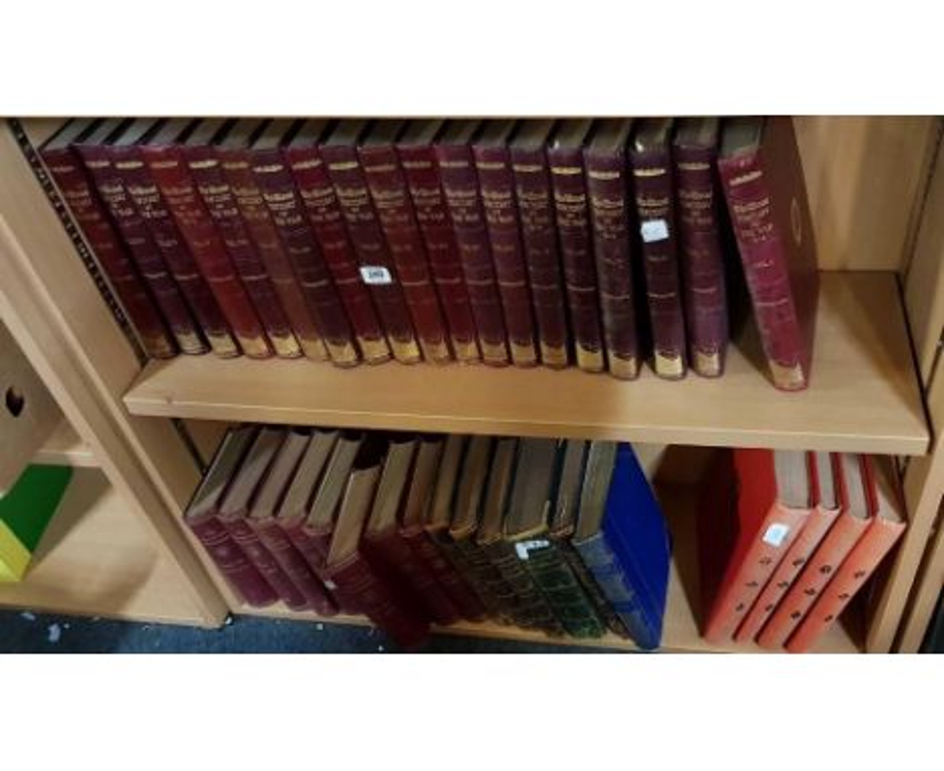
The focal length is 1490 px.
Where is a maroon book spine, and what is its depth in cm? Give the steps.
Position in the image: (614, 257)
Edge pixels: (602, 152), (624, 378)
Apparent size = sqrt((624 - 602)^2 + (378 - 152)^2) = 227 px
Actual size: about 23.6 cm
Depth = focal length * actual size / apparent size = 1490 * 23.6 / 227 = 154.9 cm
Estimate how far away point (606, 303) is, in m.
1.617
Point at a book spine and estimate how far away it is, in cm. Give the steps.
Position in the image: (660, 261)
Edge pixels: (650, 152), (672, 378)
Apparent size = sqrt((672 - 650)^2 + (378 - 152)^2) = 227 px
Actual size: about 23.7 cm
Depth = focal length * actual size / apparent size = 1490 * 23.7 / 227 = 155.6 cm
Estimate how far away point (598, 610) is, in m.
2.009
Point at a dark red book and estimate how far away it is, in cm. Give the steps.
Position in the image: (773, 239)
Edge pixels: (753, 118), (797, 388)
Apparent size = sqrt((797 - 753)^2 + (388 - 118)^2) = 274 px
Actual size: about 28.2 cm
Depth = focal length * actual size / apparent size = 1490 * 28.2 / 274 = 153.4 cm
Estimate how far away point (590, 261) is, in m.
1.584
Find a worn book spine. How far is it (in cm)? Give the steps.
Position in the image: (577, 255)
Edge pixels: (563, 148), (592, 370)
Apparent size = sqrt((592 - 563)^2 + (370 - 148)^2) = 224 px
Actual size: about 23.6 cm
Depth = focal length * actual size / apparent size = 1490 * 23.6 / 224 = 157.0 cm
